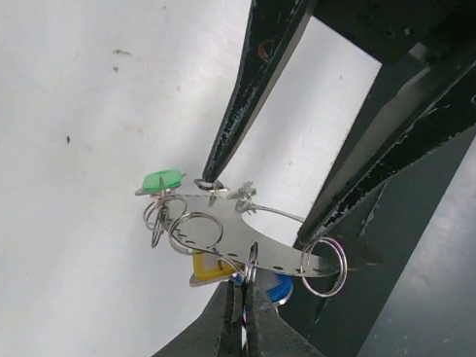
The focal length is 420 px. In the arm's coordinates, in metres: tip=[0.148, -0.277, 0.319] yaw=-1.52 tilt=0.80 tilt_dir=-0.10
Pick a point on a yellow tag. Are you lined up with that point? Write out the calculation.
Yellow tag: pixel (211, 267)
Going straight down, the gripper lands at: (208, 229)
Gap right in the image ≈ -0.011 m
Gap up in the image ≈ 0.004 m
Image right, in the arm's axes = (cos(yaw), sin(yaw)) = (cos(-1.52), sin(-1.52)) = (0.051, -0.999)
Image up, in the arm's axes = (-sin(yaw), cos(yaw)) = (0.999, 0.051)
Move = gap right × image right + gap up × image up = -0.011 × (0.051, -0.999) + 0.004 × (0.999, 0.051) = (0.003, 0.011) m
Target = tip + move = (0.148, -0.277) + (0.003, 0.011) = (0.151, -0.266) m
Length of the move = √(0.003² + 0.011²) = 0.011 m
Lined up (within 0.02 m)? 0.011 < 0.02, so yes
